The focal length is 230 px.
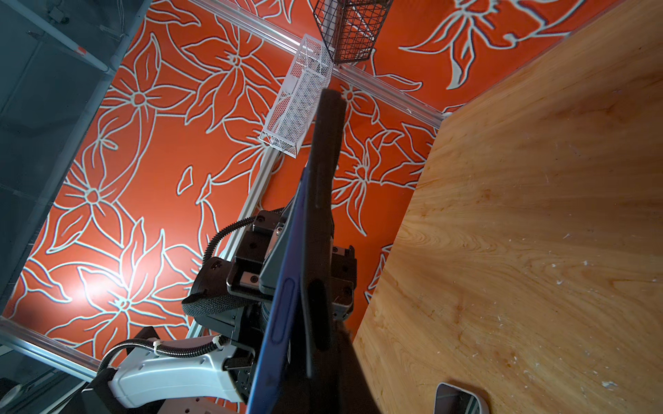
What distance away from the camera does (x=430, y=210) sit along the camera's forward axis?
0.539 meters

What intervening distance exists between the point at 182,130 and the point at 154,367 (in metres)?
0.592

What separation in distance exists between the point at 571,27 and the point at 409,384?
1.947 feet

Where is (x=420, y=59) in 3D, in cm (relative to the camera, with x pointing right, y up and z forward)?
(23.7, 32.4, 56.8)

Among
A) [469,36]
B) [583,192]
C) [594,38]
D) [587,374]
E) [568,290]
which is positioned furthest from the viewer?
[469,36]

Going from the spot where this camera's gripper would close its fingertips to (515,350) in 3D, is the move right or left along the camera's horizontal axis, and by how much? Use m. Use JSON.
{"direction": "right", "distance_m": 0.203}

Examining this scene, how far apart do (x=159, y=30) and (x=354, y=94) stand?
0.611 meters

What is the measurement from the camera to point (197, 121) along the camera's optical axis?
0.691 m

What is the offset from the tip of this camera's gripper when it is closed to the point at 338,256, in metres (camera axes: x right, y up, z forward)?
(0.014, 0.002, 0.119)

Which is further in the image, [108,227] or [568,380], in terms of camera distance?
[108,227]

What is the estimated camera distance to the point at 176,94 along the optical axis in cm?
68.9

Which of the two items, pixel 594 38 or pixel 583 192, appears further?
pixel 594 38

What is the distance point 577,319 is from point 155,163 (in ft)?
2.896

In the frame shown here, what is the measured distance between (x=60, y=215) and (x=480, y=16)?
3.654 feet

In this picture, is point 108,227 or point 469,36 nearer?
point 469,36

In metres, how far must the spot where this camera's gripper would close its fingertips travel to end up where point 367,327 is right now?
0.574

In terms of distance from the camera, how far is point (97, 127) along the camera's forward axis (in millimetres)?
670

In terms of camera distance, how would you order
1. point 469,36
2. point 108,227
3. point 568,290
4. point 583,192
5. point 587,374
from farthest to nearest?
point 108,227 > point 469,36 > point 583,192 > point 568,290 > point 587,374

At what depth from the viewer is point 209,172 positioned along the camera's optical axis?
2.255 ft

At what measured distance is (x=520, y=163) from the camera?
13.43 inches

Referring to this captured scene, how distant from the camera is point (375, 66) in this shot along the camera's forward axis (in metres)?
0.659

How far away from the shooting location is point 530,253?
273 millimetres

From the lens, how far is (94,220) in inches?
26.10

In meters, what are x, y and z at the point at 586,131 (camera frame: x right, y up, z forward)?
(0.304, 0.074, 0.269)

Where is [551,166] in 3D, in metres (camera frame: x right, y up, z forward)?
(0.286, 0.039, 0.292)

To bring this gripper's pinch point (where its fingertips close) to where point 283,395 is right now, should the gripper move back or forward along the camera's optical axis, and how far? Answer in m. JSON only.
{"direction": "back", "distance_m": 0.034}

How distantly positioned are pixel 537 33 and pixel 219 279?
0.614 m
